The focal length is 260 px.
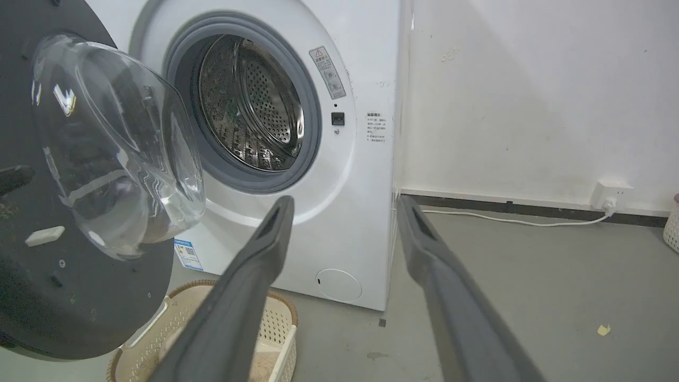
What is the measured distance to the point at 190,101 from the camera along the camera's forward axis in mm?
557

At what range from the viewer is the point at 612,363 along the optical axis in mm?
489

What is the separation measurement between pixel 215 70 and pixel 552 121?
3.176 ft

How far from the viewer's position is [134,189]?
279mm

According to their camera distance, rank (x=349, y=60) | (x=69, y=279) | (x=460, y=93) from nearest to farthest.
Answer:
(x=69, y=279) < (x=349, y=60) < (x=460, y=93)

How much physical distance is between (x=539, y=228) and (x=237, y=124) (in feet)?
3.371

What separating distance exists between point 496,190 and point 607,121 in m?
0.366

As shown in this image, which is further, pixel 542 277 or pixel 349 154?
pixel 542 277

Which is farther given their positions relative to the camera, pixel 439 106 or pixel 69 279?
pixel 439 106

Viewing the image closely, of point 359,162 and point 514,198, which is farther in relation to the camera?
point 514,198

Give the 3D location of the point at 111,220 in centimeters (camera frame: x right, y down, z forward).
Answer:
(-23.7, 3.4, 26.4)

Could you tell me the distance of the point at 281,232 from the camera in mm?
92

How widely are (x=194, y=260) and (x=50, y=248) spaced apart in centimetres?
58.2

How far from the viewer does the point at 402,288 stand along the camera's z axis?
0.703 metres

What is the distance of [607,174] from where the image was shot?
803 millimetres

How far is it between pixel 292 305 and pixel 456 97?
30.34 inches

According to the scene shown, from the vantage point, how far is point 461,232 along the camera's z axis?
2.921 feet

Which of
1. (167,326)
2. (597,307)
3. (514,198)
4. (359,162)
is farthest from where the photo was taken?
(514,198)

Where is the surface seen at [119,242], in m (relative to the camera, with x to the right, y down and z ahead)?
(-0.238, 0.060, 0.276)

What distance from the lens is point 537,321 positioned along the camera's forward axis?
0.590 meters

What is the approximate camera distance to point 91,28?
1.072ft

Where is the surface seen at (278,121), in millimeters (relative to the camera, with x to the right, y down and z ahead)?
(-197, -220, 867)

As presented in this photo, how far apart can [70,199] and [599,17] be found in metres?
1.120
